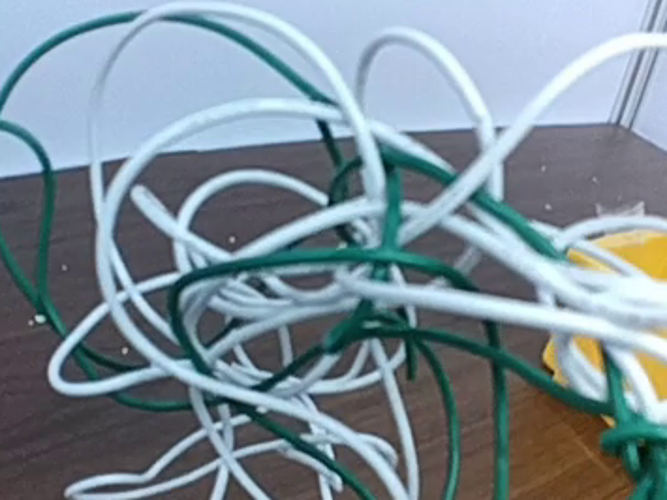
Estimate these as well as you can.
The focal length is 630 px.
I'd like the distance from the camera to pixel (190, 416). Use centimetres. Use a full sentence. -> From the viewpoint of this photo, pixel (190, 416) is 27.5 centimetres away.
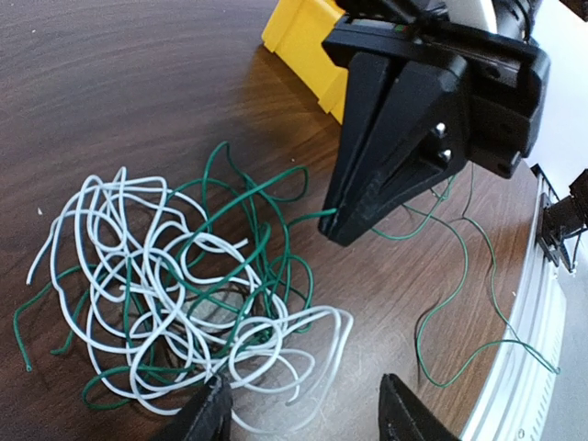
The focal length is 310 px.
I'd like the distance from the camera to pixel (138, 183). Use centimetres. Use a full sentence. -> From the viewpoint of this photo, pixel (138, 183) is 16.3 centimetres away.
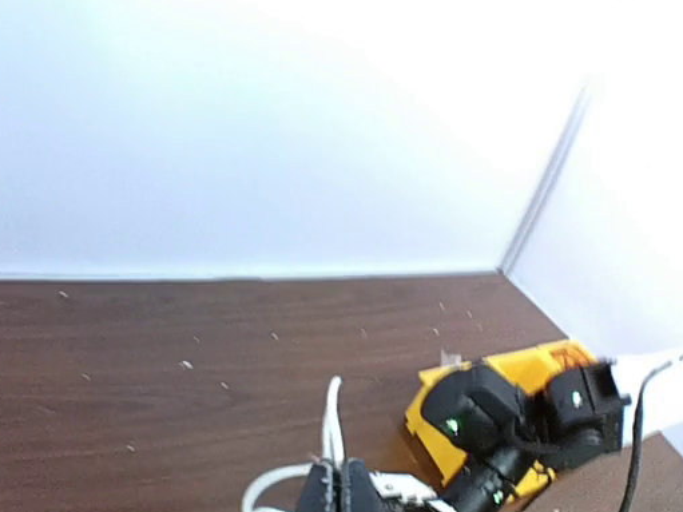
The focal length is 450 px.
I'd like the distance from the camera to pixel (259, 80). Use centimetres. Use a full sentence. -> From the viewpoint of this photo, pixel (259, 80) is 57.8 centimetres away.
